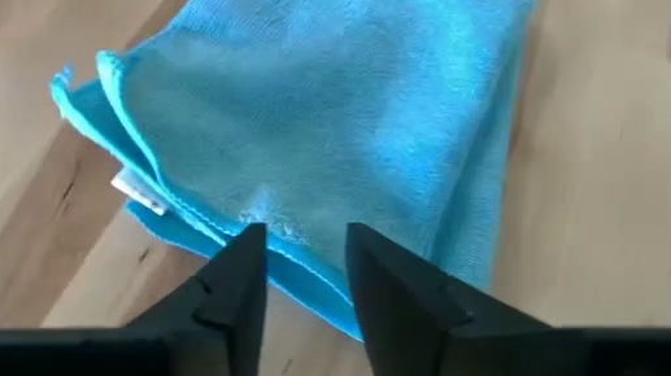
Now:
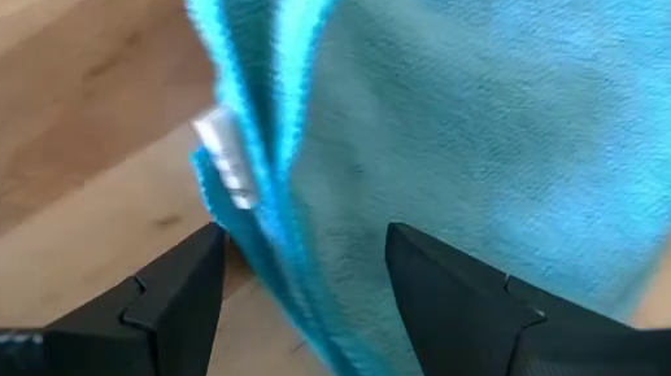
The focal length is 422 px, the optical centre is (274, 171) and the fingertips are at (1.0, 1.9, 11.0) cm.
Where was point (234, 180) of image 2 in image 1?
[147, 201]
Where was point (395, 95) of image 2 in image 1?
[241, 107]
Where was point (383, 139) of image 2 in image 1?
[245, 135]
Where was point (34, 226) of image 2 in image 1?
[67, 295]
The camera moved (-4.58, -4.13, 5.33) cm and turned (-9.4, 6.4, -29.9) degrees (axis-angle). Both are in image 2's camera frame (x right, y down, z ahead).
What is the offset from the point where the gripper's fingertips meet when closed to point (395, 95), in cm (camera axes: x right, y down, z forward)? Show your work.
Same point in image 1: (241, 107)
Lens distortion: small
Without the rotation = (241, 107) rotated by (9.4, -6.4, 29.9) degrees = (249, 15)
Parallax in x = 249 - 395 = -146 px
Pixels from centre = 249 - 274 = -25 px
Depth = (focal length * move right - pixels from centre * move ahead) / parallax = (422 * (-4.58) - (-25) * 5.33) / (-146) = (-1932.76 - (-133.25)) / (-146) = -1799.51 / (-146) = 12.3 cm
Right of the camera = (x - centre x) * depth / focal length = (395 - 274) * 12.3 / 422 = 3.5 cm
Down from the camera = (y - centre y) * depth / focal length = (95 - 171) * 12.3 / 422 = -2.2 cm
From the fingertips = (right, down, depth) - fingertips = (3.5, -2.2, 12.3) - (1.0, 1.9, 11.0) = (2.5, -4.1, 1.3) cm
Between the fingers? no
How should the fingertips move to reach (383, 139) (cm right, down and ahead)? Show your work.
Same point in image 1: (245, 135)
Lens distortion: small
Without the rotation = (245, 135) rotated by (9.4, -6.4, 29.9) degrees = (239, 43)
Parallax in x = 239 - 383 = -144 px
Pixels from centre = 239 - 274 = -35 px
Depth = (focal length * move right - pixels from centre * move ahead) / parallax = (422 * (-4.58) - (-35) * 5.33) / (-144) = (-1932.76 - (-186.55)) / (-144) = -1746.21 / (-144) = 12.1 cm
Right of the camera = (x - centre x) * depth / focal length = (383 - 274) * 12.1 / 422 = 3.1 cm
Down from the camera = (y - centre y) * depth / focal length = (139 - 171) * 12.1 / 422 = -0.9 cm
From the fingertips = (right, down, depth) - fingertips = (3.1, -0.9, 12.1) - (1.0, 1.9, 11.0) = (2.1, -2.8, 1.1) cm
Between the fingers? no
